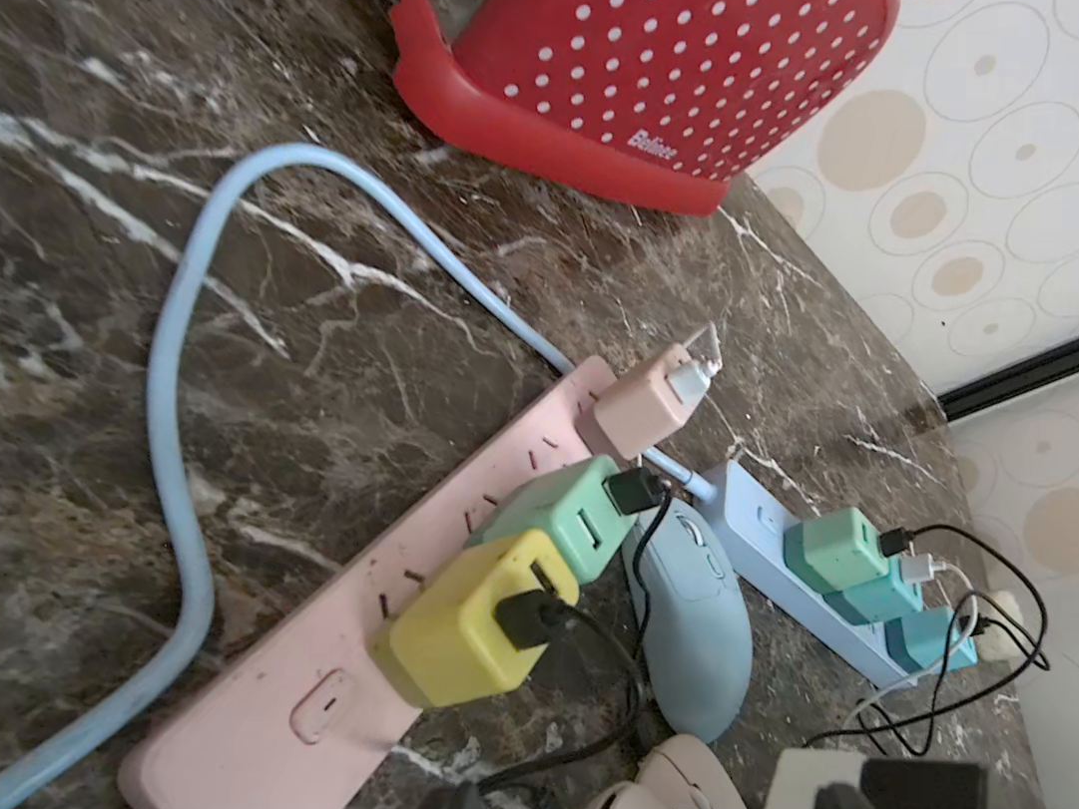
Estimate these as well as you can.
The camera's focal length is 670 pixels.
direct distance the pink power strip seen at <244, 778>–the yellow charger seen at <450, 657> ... 5.3 centimeters
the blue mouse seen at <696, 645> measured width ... 4.9 centimeters
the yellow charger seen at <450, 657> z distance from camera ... 17.2 centimeters
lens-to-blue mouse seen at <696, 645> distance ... 30.3 centimeters
